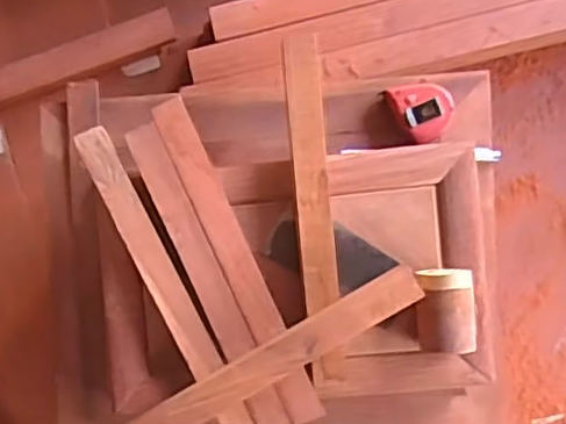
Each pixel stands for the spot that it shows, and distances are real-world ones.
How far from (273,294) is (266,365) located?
84mm

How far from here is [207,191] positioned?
2.252 ft

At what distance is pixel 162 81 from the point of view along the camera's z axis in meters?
1.299

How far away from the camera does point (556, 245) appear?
1306mm

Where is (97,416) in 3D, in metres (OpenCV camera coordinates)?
(-0.199, 0.220, 0.740)

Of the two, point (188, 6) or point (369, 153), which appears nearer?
point (369, 153)

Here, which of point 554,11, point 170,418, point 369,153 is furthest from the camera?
point 554,11

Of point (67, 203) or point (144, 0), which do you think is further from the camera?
point (144, 0)

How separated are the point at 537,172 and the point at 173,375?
84.7 centimetres

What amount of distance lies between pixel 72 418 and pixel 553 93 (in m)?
1.002

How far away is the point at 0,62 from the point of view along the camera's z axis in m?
1.276

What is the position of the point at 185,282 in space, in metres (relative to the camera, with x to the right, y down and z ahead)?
(-0.094, 0.069, 0.687)

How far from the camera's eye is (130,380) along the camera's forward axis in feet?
2.281

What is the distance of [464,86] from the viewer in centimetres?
80.0

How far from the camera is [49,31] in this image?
1.285 meters

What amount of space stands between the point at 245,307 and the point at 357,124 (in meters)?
0.235

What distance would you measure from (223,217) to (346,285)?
5.58 inches

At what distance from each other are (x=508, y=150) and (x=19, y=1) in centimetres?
90.2

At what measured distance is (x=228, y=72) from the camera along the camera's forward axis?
3.772ft

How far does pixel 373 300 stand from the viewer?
66.0 centimetres

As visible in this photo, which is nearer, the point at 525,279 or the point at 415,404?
the point at 415,404

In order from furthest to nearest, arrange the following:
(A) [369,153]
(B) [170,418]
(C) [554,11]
1. (C) [554,11]
2. (A) [369,153]
3. (B) [170,418]

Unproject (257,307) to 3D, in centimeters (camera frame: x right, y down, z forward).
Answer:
(-2.5, 9.2, 68.9)
